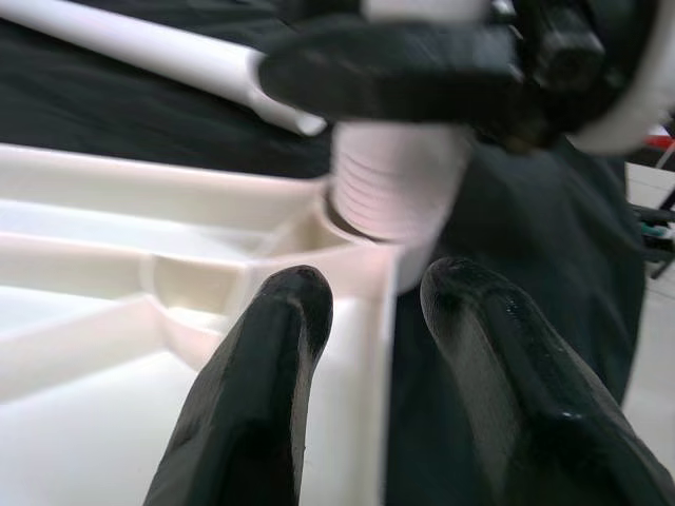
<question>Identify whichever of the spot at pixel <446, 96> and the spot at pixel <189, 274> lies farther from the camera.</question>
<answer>the spot at pixel <189, 274></answer>
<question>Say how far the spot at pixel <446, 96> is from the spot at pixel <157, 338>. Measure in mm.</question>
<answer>roughly 128 millimeters</answer>
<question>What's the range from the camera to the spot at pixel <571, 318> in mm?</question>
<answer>roughly 188 millimeters</answer>
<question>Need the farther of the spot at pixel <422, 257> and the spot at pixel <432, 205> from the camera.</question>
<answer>the spot at pixel <422, 257></answer>
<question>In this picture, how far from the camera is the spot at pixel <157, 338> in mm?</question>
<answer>roughly 155 millimeters</answer>
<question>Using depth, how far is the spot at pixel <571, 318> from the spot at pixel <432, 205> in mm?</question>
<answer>roughly 92 millimeters</answer>
